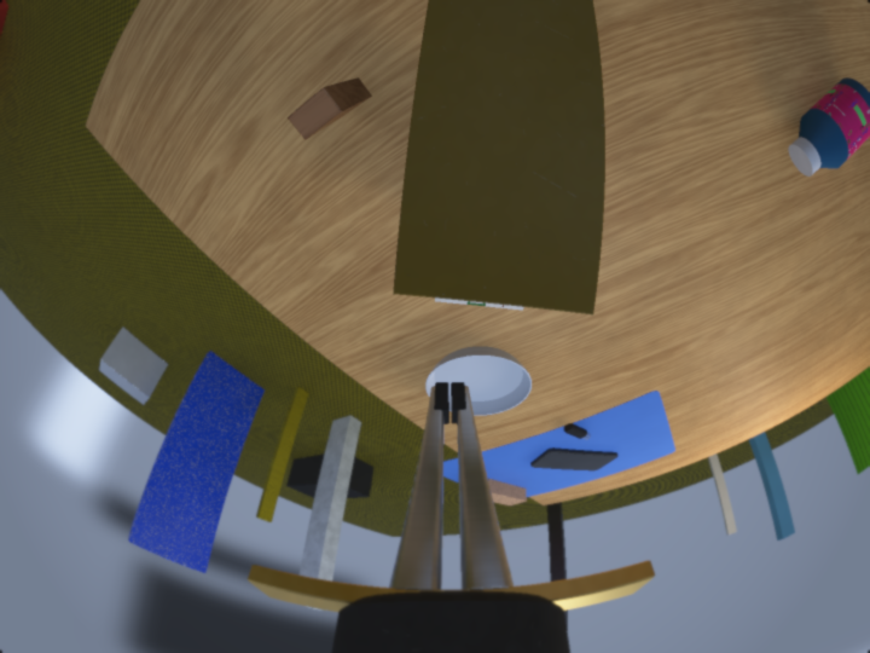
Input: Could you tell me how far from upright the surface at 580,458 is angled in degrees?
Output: 88°
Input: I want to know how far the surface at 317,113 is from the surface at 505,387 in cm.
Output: 34 cm
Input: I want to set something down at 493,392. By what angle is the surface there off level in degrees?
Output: 1°
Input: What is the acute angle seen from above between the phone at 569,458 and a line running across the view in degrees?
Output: 14°
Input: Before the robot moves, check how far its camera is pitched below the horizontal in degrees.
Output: 44°
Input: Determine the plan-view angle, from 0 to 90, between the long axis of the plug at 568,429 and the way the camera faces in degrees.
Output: 59°
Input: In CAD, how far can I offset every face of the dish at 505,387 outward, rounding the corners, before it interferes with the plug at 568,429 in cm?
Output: 12 cm
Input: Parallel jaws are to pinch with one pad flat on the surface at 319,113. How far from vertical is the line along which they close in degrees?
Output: 0°
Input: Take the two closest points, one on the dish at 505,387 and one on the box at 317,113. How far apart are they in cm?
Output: 23 cm
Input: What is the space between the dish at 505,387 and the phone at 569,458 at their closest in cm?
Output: 19 cm
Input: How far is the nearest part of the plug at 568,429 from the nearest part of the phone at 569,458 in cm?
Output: 5 cm
